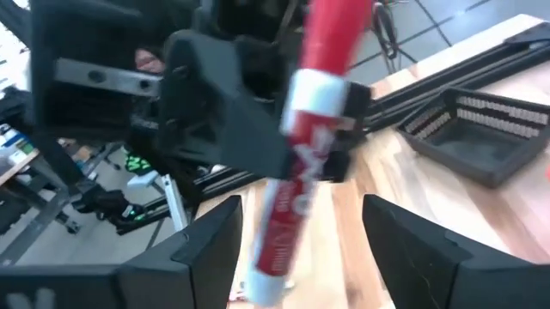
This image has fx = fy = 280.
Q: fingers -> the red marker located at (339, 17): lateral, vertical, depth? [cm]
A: 0.9cm right, 6.5cm up and 0.2cm back to get there.
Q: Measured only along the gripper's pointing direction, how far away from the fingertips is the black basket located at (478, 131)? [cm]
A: Still 29.3cm.
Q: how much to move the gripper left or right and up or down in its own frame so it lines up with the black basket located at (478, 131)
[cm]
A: The alignment correction needed for the black basket located at (478, 131) in gripper coordinates is 28.3cm right and 5.3cm down.
